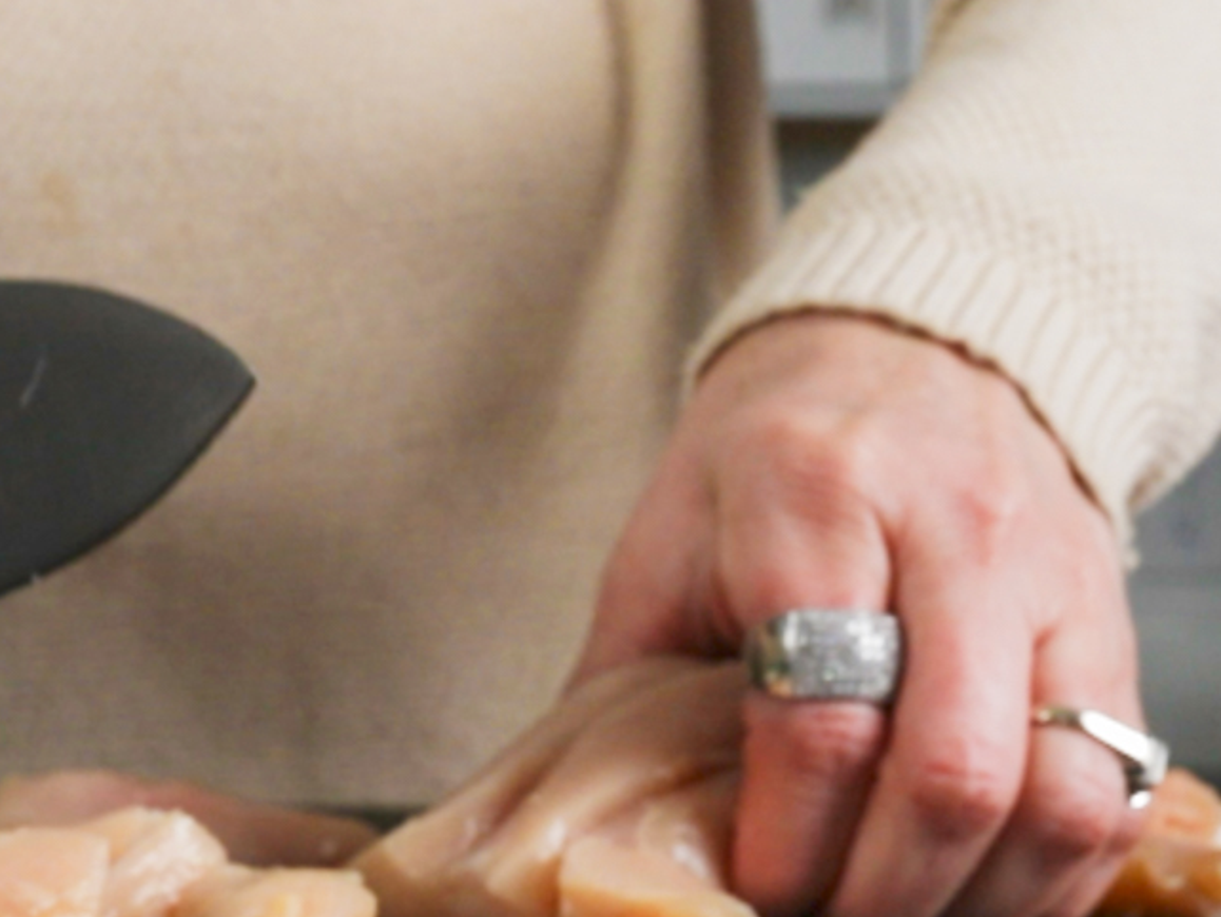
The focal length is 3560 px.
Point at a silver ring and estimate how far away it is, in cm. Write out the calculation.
Pixel: (826, 655)
Endpoints: (746, 657), (904, 655)
Span in the image = √((904 - 746)² + (657 - 655)²) = 158 px
True span ≈ 2.5 cm
Depth = focal length · true span / span in the image = 3560 · 2.5 / 158 = 56.3 cm
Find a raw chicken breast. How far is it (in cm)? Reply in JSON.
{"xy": [185, 798], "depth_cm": 64.9}
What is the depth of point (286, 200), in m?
0.774
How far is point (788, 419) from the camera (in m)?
0.574
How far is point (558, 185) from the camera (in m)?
0.792
